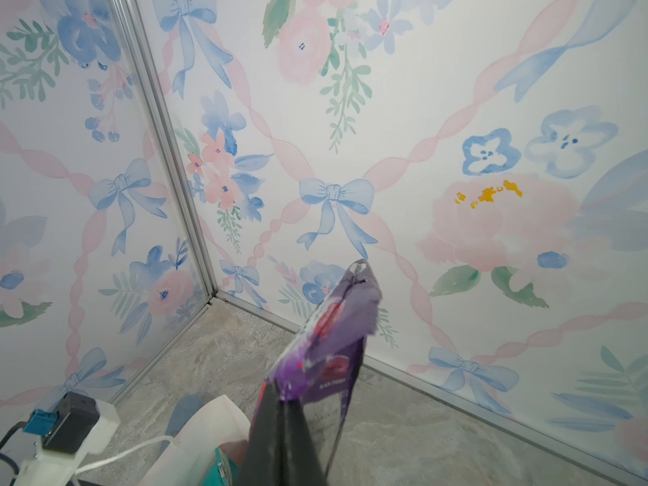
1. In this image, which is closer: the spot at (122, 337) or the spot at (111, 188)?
the spot at (111, 188)
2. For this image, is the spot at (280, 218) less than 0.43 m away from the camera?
nope
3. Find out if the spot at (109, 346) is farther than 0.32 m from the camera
yep
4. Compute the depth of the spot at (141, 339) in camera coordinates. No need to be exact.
approx. 0.65 m
